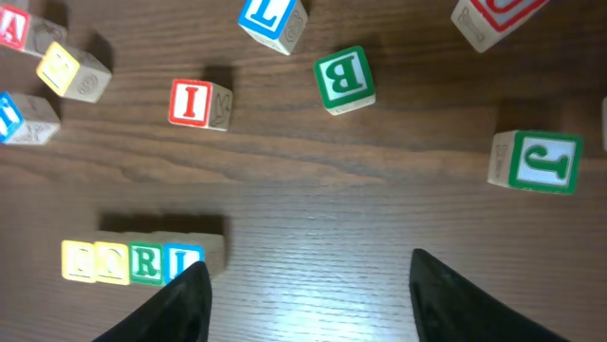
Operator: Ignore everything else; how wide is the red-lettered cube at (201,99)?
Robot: 1.6 in.
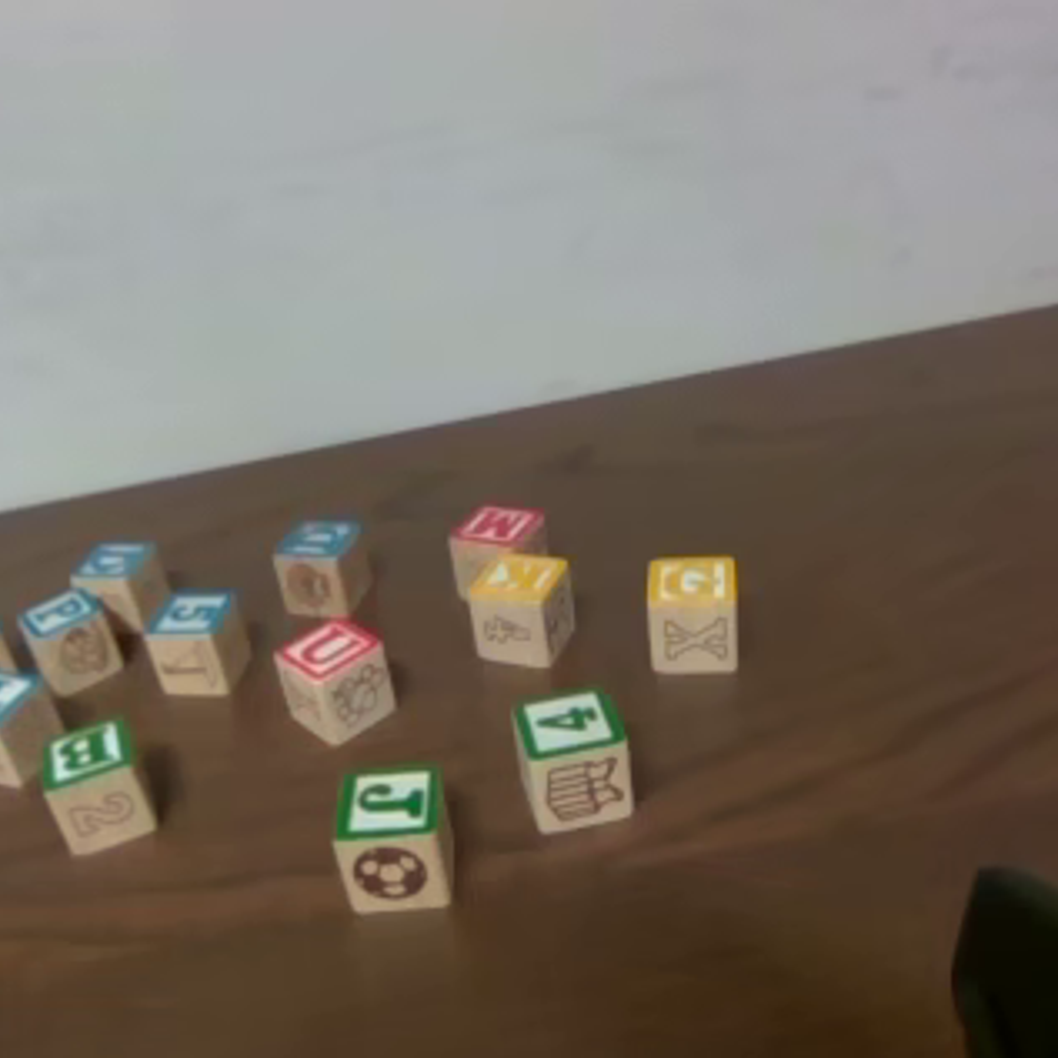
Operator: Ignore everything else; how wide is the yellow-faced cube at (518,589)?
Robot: 1.5 in.
